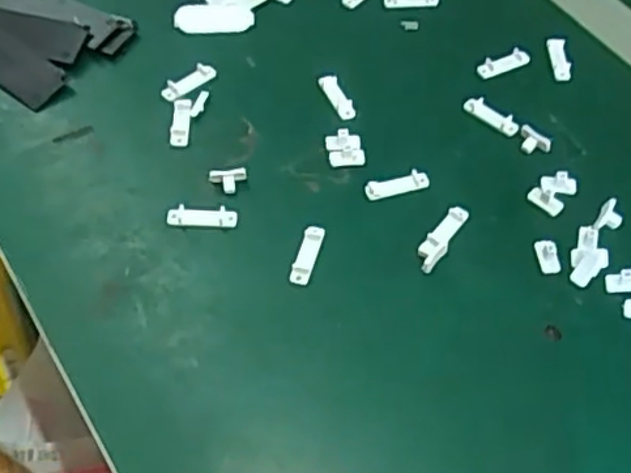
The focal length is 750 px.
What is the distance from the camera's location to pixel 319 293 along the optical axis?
39.7 centimetres

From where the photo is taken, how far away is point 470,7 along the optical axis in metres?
0.533

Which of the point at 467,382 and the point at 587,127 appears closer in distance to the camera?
the point at 467,382

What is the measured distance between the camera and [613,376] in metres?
0.360

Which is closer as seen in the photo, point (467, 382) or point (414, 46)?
point (467, 382)

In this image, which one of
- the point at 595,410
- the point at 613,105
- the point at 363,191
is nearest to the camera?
the point at 595,410

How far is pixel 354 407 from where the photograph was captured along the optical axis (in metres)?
0.354

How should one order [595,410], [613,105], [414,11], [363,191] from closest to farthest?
[595,410]
[363,191]
[613,105]
[414,11]

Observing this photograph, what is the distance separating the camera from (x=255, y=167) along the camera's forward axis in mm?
444

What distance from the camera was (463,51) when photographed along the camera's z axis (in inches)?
19.92

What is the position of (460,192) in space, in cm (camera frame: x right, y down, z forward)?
(8.4, -2.5, 43.3)

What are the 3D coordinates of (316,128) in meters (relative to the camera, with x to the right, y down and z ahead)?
(0.001, -0.065, 0.464)

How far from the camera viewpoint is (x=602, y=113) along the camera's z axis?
0.478 m

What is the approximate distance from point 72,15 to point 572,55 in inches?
12.98

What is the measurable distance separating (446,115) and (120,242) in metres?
0.211

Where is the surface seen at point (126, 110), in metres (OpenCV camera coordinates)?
(-0.114, -0.076, 0.476)

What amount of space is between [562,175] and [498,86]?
0.091m

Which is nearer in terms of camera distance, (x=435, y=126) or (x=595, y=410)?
(x=595, y=410)

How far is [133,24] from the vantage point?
52.4 cm

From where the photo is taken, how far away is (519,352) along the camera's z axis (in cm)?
36.9

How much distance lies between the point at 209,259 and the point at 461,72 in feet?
0.702

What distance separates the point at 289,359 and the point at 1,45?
11.49 inches

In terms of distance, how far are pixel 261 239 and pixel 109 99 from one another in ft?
0.475
